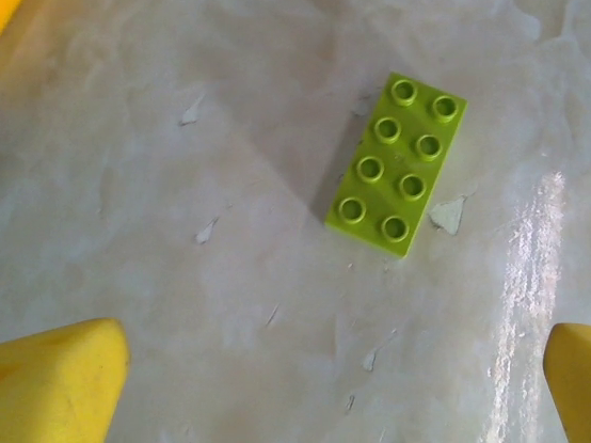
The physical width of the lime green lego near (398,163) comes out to 0.03 metres.
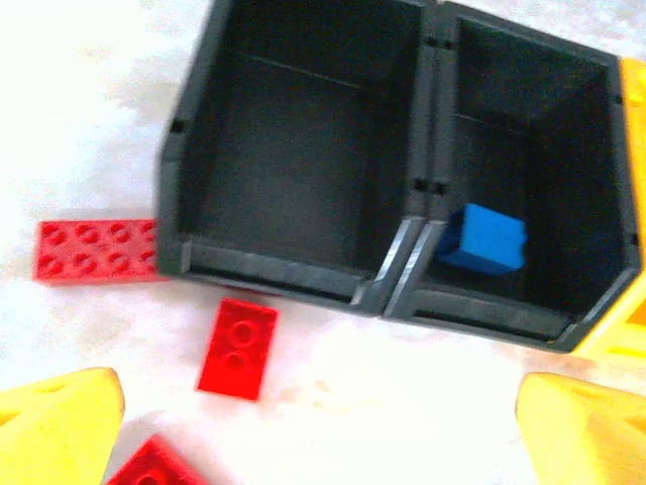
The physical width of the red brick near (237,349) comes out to 0.03 metres.
